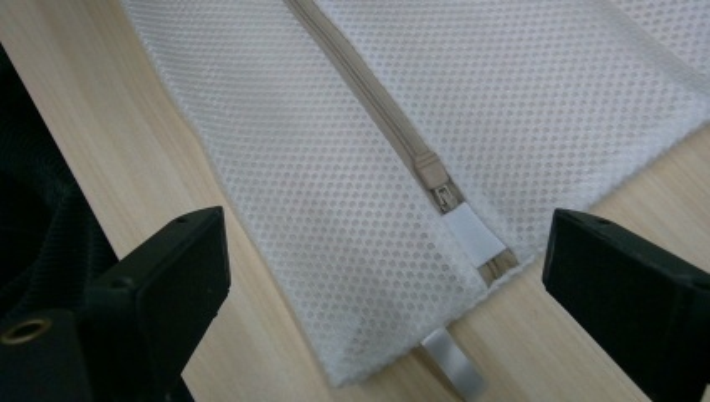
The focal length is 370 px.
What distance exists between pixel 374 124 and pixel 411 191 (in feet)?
0.12

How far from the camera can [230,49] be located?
182 mm

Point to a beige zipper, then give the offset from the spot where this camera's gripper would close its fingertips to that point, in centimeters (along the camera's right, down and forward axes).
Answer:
[369,92], offset (-0.2, -5.7, 5.7)

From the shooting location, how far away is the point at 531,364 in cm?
13.8

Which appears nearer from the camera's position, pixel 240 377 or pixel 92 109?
pixel 240 377

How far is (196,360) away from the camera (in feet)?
0.50

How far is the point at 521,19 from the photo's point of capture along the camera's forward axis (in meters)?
0.17

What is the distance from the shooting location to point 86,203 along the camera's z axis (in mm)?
190

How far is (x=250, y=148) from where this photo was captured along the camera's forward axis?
0.556ft

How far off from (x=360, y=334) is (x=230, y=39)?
0.15 meters

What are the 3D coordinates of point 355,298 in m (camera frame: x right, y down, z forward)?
(0.001, 0.040, 0.150)

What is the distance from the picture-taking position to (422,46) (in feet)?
0.56

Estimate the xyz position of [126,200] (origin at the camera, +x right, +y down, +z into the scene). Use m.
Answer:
(-0.108, 0.000, 0.171)

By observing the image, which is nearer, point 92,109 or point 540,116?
point 540,116

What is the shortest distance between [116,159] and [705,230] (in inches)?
10.19

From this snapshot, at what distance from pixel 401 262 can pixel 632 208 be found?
0.316ft

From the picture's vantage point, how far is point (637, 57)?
0.16 metres

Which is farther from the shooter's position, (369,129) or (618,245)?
(369,129)
